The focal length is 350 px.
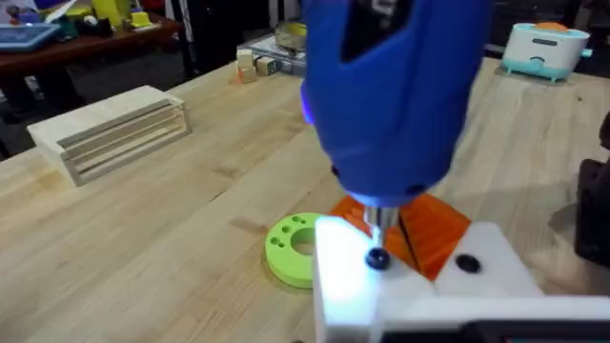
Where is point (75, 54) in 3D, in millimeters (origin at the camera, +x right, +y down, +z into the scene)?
(-804, -426, 1230)

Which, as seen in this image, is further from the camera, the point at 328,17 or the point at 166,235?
the point at 166,235

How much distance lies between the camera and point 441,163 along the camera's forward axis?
11.3cm

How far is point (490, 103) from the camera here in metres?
0.65

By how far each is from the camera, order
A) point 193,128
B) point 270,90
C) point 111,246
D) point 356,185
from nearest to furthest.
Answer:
point 356,185, point 111,246, point 193,128, point 270,90

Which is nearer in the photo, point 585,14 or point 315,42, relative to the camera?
point 315,42

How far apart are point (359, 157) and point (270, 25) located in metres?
2.95

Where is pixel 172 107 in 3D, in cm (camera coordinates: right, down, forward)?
(-20.3, -10.5, 53.9)

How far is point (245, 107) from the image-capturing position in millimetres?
635

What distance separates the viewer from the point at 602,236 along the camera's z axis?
35.9cm

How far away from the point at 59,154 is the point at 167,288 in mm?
234

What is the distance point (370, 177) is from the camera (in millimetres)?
116

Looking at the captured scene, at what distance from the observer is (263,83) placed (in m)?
0.72

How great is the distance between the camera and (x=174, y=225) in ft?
1.31

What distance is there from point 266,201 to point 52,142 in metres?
0.28

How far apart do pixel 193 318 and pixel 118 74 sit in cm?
319.8

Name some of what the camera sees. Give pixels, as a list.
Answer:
- dark screw (377, 257)
- holder (418, 285)

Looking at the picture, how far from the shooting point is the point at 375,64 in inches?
3.63
